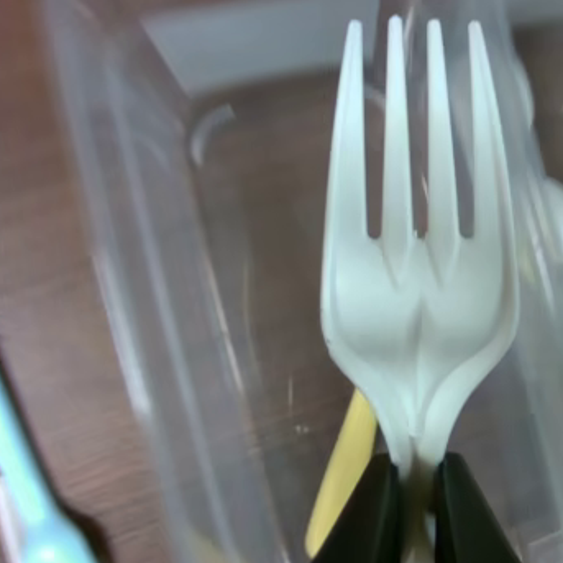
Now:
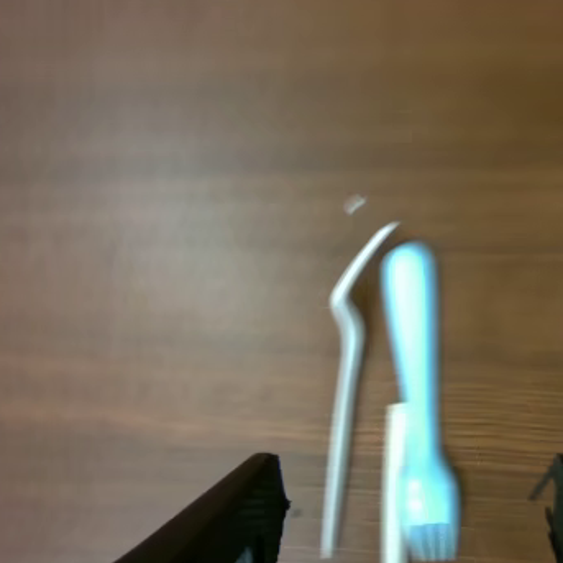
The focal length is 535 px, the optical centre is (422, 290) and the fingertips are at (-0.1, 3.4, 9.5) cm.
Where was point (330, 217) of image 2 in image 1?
out of view
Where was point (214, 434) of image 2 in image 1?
out of view
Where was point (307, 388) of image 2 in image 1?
out of view
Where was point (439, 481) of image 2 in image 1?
[69, 539]
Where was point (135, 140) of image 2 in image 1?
out of view
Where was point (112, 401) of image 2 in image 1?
out of view
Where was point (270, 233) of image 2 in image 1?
out of view
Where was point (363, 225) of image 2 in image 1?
out of view
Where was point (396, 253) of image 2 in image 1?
out of view
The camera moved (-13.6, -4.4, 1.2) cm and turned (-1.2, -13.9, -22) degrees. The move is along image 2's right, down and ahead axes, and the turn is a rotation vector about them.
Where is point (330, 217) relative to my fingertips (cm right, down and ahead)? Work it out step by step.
In image 1: out of view, so can't triangulate
Depth ≈ 27.3 cm
Right of the camera = (x - centre x) × depth / focal length = (330 - 422) × 27.3 / 535 = -4.7 cm
Down from the camera = (y - centre y) × depth / focal length = (217 - 290) × 27.3 / 535 = -3.7 cm
From the fingertips = (right, down, depth) - fingertips = (-4.7, -3.7, 27.3) - (-0.1, 3.4, 9.5) = (-4.6, -7.1, 17.8) cm
Would closing now pinch that exact spot? no
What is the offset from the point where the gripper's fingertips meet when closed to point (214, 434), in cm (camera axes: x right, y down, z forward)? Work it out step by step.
In image 1: out of view, so can't triangulate
Depth ≈ 27.4 cm
Right of the camera = (x - centre x) × depth / focal length = (214 - 422) × 27.4 / 535 = -10.7 cm
Down from the camera = (y - centre y) × depth / focal length = (434 - 290) × 27.4 / 535 = 7.4 cm
From the fingertips = (right, down, depth) - fingertips = (-10.7, 7.4, 27.4) - (-0.1, 3.4, 9.5) = (-10.6, 4.0, 17.9) cm
Would closing now pinch that exact spot? no
